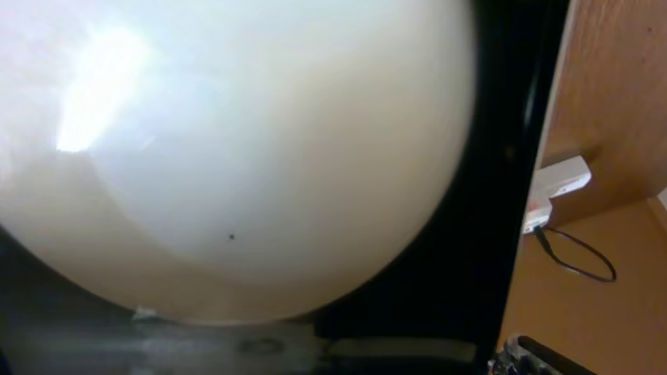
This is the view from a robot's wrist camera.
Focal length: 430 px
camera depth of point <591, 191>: 67 cm
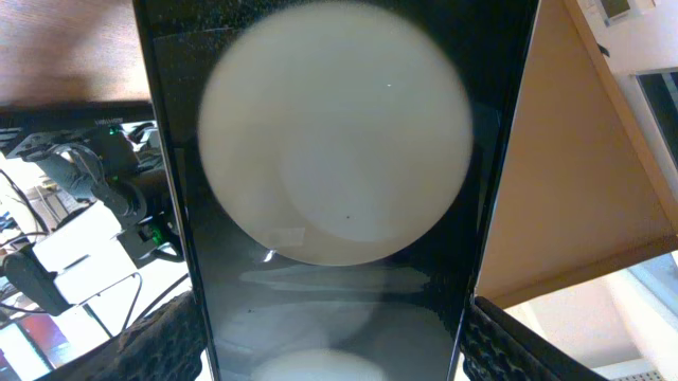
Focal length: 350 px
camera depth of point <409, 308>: 9 cm
